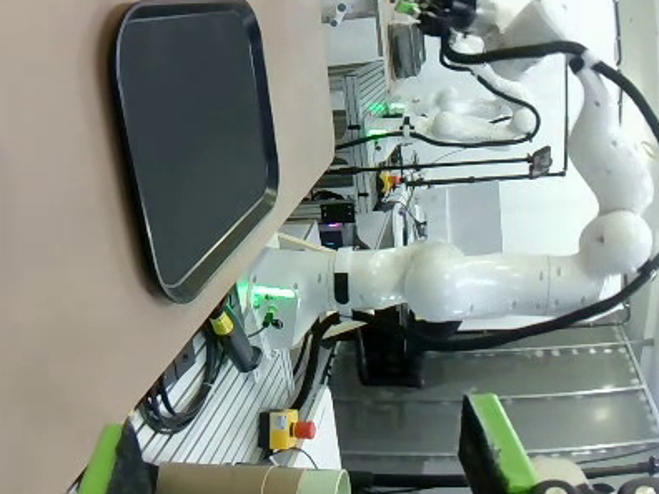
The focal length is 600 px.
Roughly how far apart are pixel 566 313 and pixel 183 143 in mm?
736

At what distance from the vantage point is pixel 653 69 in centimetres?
341.4

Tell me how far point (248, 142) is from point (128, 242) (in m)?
0.291

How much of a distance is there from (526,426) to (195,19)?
3684mm

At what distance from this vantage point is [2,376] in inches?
12.18

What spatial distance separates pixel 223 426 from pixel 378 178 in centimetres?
186.8

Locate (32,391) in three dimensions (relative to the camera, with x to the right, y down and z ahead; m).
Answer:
(-0.182, 0.092, 0.335)

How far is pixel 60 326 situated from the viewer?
36.7 centimetres

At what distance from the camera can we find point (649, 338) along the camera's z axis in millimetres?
4086

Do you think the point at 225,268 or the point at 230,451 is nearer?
the point at 225,268

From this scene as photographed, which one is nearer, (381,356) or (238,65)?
(238,65)

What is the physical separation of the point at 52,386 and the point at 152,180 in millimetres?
199

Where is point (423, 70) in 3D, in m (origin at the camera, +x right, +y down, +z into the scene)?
(0.452, -0.831, 2.759)

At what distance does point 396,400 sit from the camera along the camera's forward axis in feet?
13.181

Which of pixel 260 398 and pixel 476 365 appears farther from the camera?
pixel 476 365

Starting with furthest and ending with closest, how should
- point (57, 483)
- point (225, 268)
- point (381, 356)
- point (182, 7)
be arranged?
1. point (381, 356)
2. point (225, 268)
3. point (182, 7)
4. point (57, 483)

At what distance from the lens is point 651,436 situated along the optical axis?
11.410 ft

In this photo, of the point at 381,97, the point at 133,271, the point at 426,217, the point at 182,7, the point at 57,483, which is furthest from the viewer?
the point at 426,217

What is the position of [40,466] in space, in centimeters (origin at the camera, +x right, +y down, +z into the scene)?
(-18.0, 14.3, 33.6)

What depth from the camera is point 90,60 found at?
39.9 cm

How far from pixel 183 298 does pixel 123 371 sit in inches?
3.65

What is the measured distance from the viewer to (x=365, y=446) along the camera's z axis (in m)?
3.704

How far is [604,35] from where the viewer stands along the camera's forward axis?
125.44 inches
